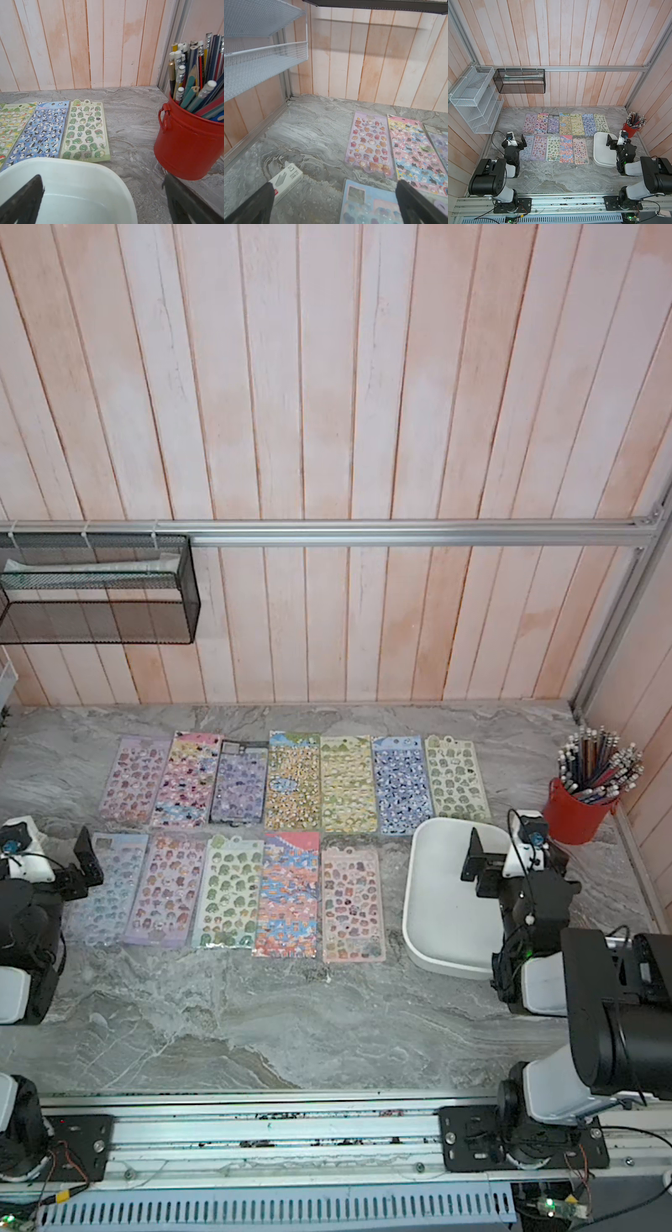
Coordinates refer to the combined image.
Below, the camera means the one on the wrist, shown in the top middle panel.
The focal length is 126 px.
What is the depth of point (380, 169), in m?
0.24
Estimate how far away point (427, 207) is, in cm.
6.5
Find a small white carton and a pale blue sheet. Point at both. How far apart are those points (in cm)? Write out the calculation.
Small white carton: pixel (287, 179), depth ~ 20.4 cm
Pale blue sheet: pixel (364, 201), depth ~ 19.2 cm
Offset across the image ~ 12.5 cm
Depth offset = 20.4 - 19.2 = 1.2 cm
Straight-line distance = sqrt(offset across the image**2 + depth offset**2) = sqrt(12.5**2 + 1.2**2) = 12.6 cm
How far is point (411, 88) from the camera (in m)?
0.44
